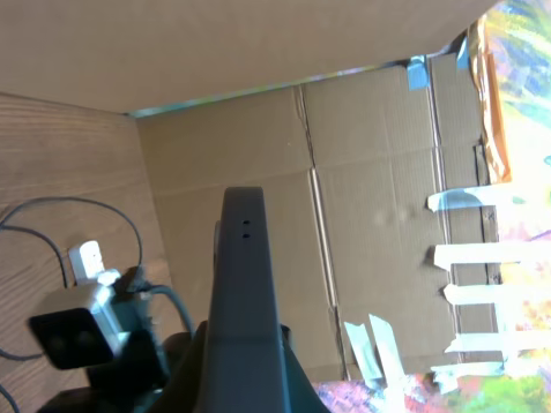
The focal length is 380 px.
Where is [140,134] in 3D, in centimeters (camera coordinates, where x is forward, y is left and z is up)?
(99.4, 36.8, 19.6)

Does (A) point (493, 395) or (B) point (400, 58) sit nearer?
(B) point (400, 58)

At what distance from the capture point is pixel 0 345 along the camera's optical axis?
454mm

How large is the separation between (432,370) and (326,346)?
11.44 inches

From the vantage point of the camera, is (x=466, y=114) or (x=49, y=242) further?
(x=466, y=114)

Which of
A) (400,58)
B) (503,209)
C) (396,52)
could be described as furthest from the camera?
(503,209)

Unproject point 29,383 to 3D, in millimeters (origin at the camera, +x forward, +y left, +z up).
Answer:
(490, 342, -247)

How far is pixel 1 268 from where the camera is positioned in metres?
0.48

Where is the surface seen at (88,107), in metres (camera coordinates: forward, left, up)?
(0.758, 0.394, 0.208)

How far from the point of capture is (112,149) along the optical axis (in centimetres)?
84.2

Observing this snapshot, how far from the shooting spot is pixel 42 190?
581mm

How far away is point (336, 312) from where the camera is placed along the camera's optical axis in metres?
1.03

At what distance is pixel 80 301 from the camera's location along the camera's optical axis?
0.20m

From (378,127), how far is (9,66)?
78.2cm

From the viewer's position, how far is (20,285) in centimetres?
50.2

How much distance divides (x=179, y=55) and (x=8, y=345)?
46.2 centimetres

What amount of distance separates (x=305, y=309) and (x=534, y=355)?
600 millimetres

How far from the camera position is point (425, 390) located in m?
1.05

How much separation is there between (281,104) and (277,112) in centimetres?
2.2

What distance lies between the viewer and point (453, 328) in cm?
102.2

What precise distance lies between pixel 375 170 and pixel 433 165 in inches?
5.47

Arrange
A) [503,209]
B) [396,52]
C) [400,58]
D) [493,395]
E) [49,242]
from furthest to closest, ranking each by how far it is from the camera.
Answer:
[493,395], [503,209], [400,58], [396,52], [49,242]
